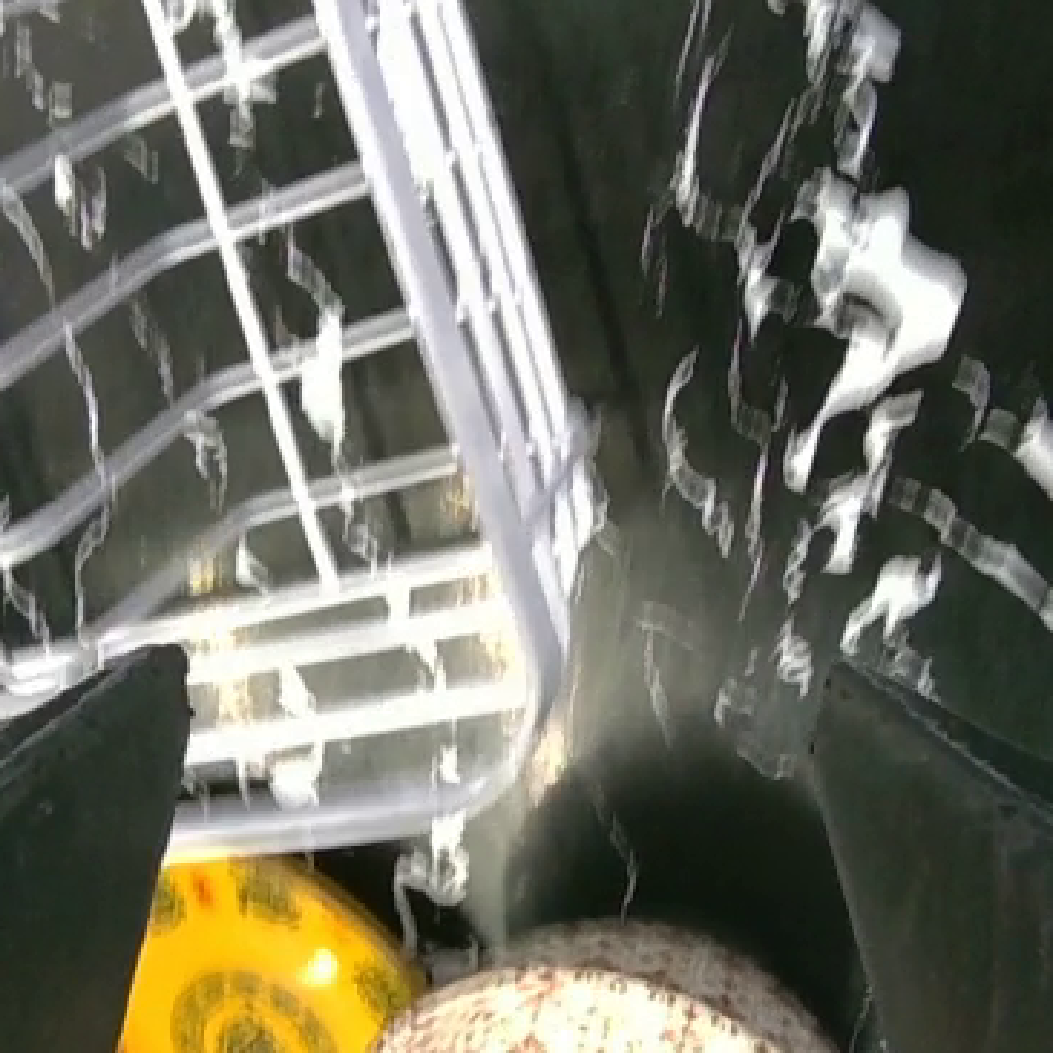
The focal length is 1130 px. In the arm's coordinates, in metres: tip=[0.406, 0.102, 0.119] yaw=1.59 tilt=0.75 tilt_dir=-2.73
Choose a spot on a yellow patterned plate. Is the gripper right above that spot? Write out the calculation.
Yellow patterned plate: pixel (266, 996)
Going straight down, the gripper lands at: (662, 536)
Offset right in the picture ≈ -0.109 m
Offset up in the picture ≈ -0.136 m
Picture right, in the arm's axes = (cos(yaw), sin(yaw)) = (cos(1.59), sin(1.59)) = (-0.019, 1.000)
Picture up, in the arm's axes = (-sin(yaw), cos(yaw)) = (-1.000, -0.019)
Move = offset right × picture right + offset up × picture up = -0.109 × (-0.019, 1.000) + (-0.136) × (-1.000, -0.019) = (0.138, -0.106) m
New position = tip + move = (0.406, 0.102) + (0.138, -0.106) = (0.544, -0.004) m
Length of the move = √(0.138² + (-0.106)²) = 0.174 m
Lined up (within 0.02 m)? 0.174 ≥ 0.02, so no
